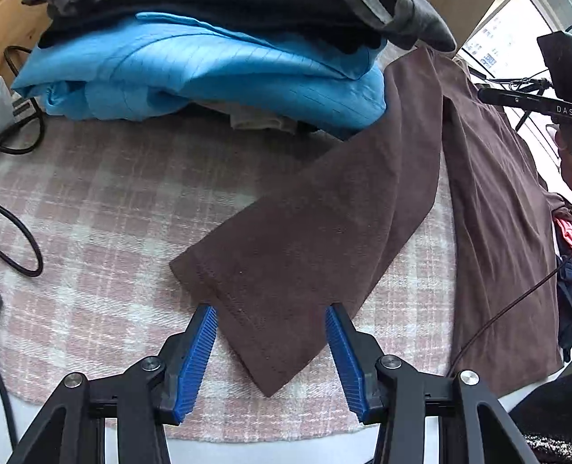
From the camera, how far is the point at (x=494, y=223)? 26.6cm
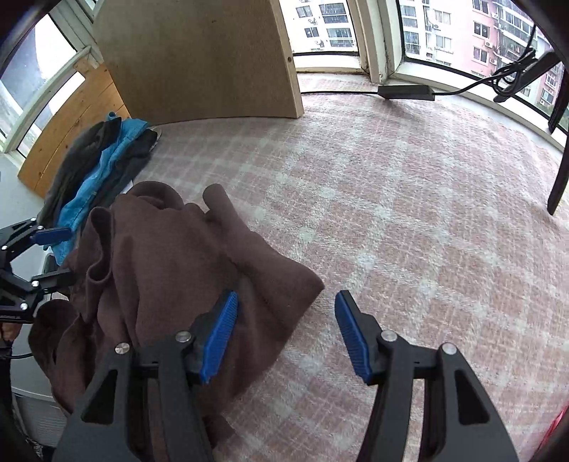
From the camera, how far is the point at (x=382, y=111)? 19.0cm
